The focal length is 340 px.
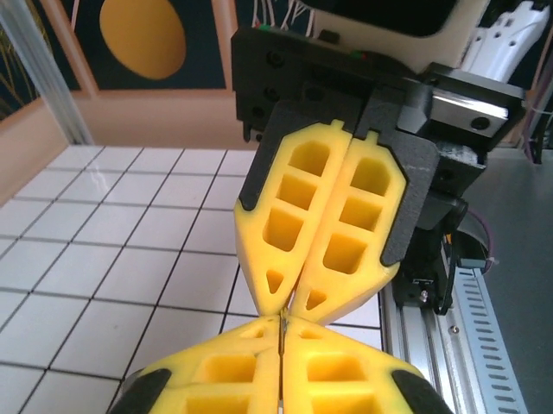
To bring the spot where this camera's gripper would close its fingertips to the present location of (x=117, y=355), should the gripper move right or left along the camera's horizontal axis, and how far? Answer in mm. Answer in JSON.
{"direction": "left", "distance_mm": 195}

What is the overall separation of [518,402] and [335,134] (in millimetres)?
406

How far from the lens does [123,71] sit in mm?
742

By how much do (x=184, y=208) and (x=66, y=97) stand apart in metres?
0.46

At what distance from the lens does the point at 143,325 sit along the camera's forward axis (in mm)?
447

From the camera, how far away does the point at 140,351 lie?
421 mm

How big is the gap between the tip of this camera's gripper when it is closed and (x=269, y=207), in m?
0.04

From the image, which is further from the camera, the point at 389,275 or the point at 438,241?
the point at 438,241

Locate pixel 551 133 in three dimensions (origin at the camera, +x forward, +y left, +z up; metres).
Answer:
(0.648, -0.531, 0.145)

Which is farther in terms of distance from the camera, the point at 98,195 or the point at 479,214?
the point at 98,195

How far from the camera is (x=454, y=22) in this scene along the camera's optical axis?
0.314ft

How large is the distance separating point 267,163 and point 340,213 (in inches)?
1.06

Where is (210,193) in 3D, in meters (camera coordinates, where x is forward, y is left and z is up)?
(0.644, 0.121, 0.029)

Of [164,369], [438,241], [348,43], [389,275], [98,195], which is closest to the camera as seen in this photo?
[164,369]

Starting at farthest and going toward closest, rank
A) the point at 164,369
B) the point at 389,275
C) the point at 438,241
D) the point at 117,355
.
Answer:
the point at 438,241, the point at 117,355, the point at 389,275, the point at 164,369

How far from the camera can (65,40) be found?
28.17 inches

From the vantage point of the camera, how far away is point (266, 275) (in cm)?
9.9

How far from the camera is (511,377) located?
37.0 centimetres

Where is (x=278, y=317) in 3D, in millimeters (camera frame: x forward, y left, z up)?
(88, -1, -28)

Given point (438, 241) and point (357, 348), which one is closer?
point (357, 348)

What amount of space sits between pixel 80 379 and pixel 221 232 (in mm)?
273

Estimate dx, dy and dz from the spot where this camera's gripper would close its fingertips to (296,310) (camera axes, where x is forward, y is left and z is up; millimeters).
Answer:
(3, -5, 6)

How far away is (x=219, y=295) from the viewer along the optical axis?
0.47m

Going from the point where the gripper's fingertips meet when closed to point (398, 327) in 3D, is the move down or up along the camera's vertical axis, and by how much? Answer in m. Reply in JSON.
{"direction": "down", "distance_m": 0.115}

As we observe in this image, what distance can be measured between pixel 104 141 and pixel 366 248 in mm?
920

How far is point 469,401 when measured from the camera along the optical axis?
1.163ft

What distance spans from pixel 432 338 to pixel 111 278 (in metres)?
0.45
